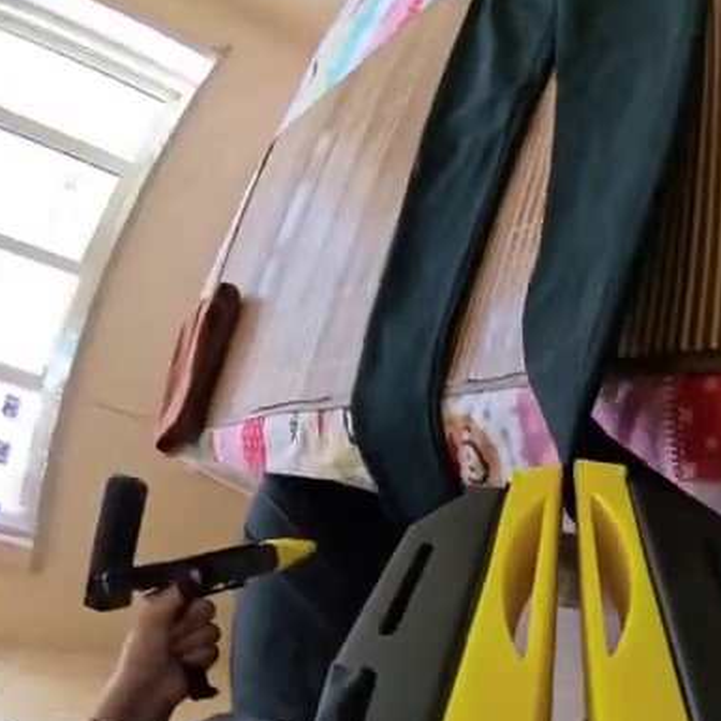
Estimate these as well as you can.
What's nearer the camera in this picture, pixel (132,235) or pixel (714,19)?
Pixel (714,19)
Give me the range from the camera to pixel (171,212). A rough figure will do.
162 centimetres
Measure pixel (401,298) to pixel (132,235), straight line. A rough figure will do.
137 centimetres
